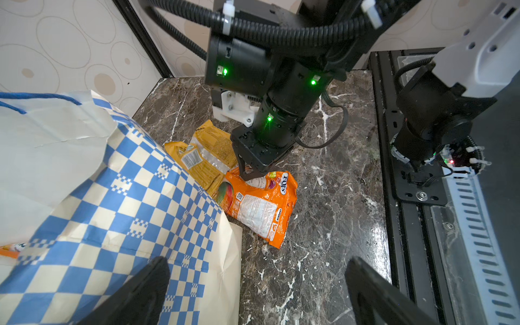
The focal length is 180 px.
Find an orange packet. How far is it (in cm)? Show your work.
Location: (259, 201)
Endpoints: (218, 189), (291, 212)
Size in pixels = √((291 − 218)² + (212 − 189)²) = 77 px
True size ≈ 13.7 cm
Distance = focal length × true size ÷ size in pixels = 180 × 13.7 ÷ 77 = 32.0 cm
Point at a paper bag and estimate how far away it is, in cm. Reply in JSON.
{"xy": [139, 212], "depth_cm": 14.0}
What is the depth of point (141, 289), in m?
0.073
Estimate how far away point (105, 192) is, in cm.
12.3
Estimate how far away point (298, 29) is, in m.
0.135
